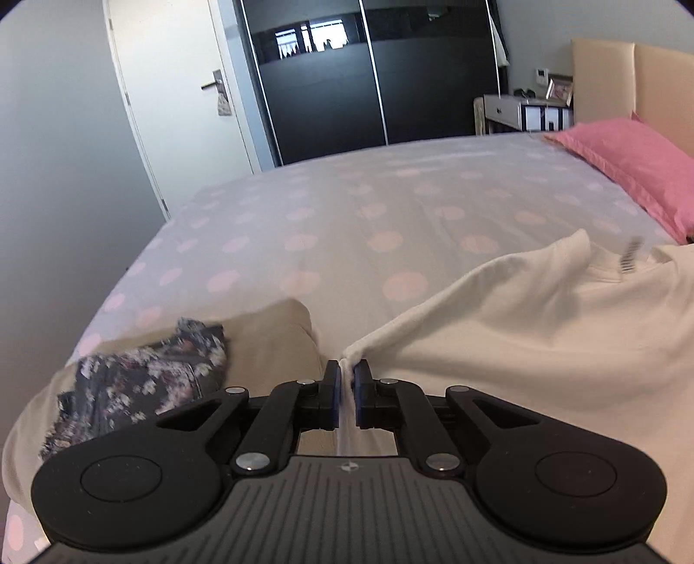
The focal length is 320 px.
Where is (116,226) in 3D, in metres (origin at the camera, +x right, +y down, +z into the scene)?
(-1.459, -0.399, 1.617)

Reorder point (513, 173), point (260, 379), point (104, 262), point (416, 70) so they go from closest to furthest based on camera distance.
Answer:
point (260, 379) → point (513, 173) → point (104, 262) → point (416, 70)

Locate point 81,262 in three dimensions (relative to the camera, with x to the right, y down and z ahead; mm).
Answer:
(-1429, -148, 1283)

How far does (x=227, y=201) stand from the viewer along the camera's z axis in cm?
104.1

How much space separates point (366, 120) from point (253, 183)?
4.055 feet

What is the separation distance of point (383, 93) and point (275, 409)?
2.29 m

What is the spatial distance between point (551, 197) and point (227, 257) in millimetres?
812

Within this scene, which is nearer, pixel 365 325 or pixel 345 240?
pixel 365 325

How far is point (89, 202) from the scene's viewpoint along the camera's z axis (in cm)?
134.4

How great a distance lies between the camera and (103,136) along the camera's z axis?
141.7 cm

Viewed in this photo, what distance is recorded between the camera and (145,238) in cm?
194.0

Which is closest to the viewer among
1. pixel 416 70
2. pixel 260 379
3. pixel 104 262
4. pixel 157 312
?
pixel 260 379

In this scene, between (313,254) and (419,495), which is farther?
(313,254)

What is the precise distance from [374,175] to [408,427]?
3.156 feet

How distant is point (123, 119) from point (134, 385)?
2283 mm

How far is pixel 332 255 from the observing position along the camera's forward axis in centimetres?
61.9

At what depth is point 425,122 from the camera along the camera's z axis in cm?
202.8

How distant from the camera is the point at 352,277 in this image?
21.62 inches

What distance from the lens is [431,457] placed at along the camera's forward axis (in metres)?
0.06

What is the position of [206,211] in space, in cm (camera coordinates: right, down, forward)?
(-49.0, -26.8, 101.0)

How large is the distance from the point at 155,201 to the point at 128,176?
356mm

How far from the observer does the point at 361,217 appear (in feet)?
2.41
